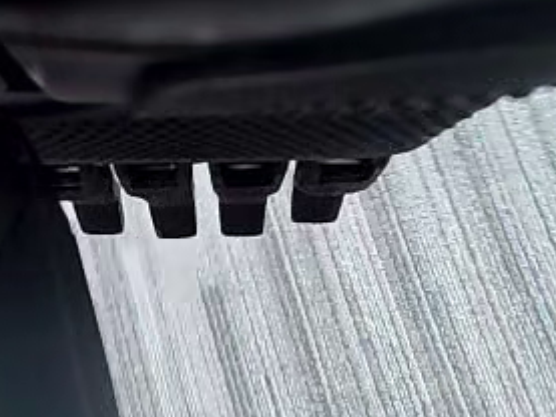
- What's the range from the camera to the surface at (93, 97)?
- 5.8 centimetres
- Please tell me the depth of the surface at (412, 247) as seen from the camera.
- 62.2 centimetres
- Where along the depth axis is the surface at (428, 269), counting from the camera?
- 61.2 centimetres
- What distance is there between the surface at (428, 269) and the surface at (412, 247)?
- 2.7 centimetres
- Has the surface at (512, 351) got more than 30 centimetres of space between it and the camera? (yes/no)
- yes
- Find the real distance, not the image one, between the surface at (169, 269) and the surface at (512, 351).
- 34.2 centimetres
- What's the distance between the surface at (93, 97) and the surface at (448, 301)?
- 57.9 centimetres
